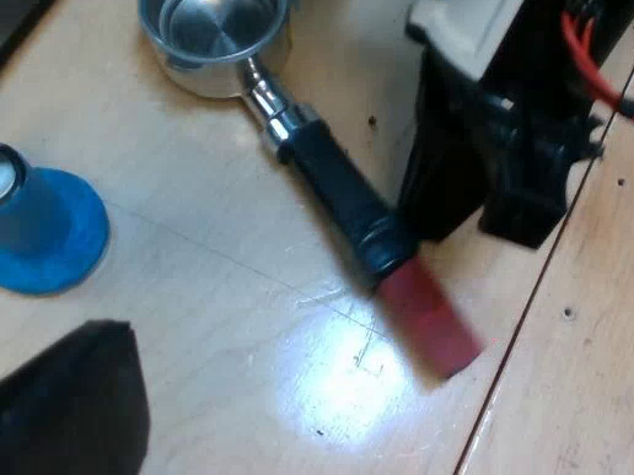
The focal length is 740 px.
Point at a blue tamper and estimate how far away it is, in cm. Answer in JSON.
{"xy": [43, 230], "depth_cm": 26.7}
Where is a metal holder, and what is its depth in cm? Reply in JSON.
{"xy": [215, 9], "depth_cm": 32.5}
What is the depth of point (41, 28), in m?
0.328
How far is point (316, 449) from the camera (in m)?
0.293
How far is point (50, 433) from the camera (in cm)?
9.1
